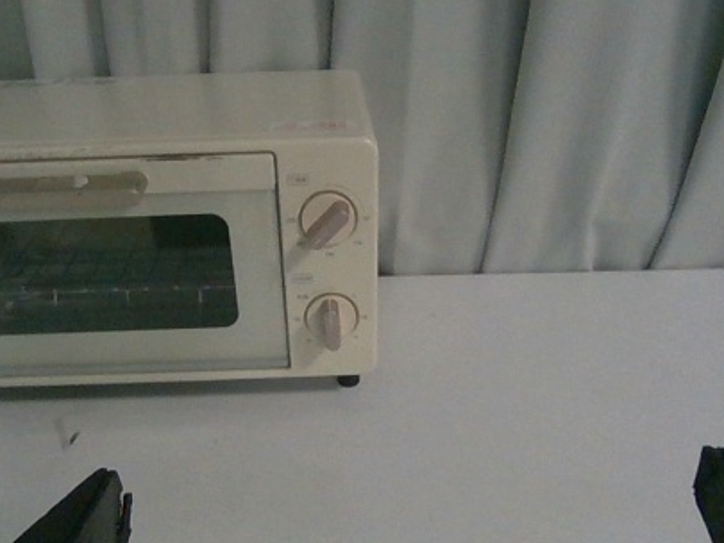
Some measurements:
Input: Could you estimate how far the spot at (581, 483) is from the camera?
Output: Close to 46.1 centimetres.
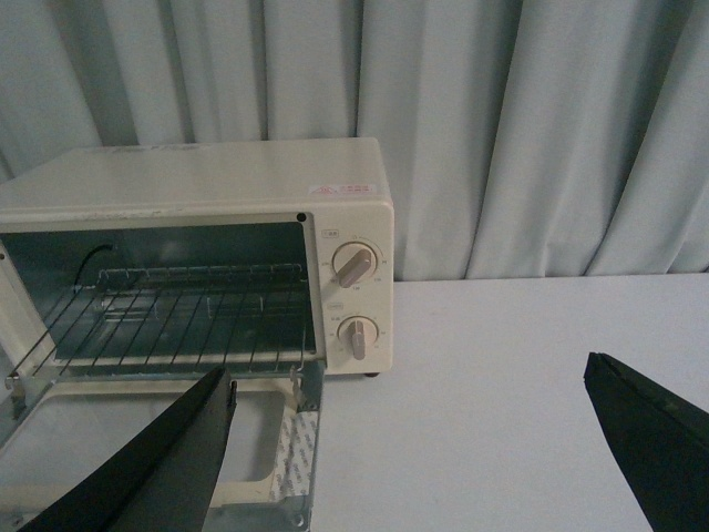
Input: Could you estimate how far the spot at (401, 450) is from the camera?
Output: Close to 38.8 centimetres.
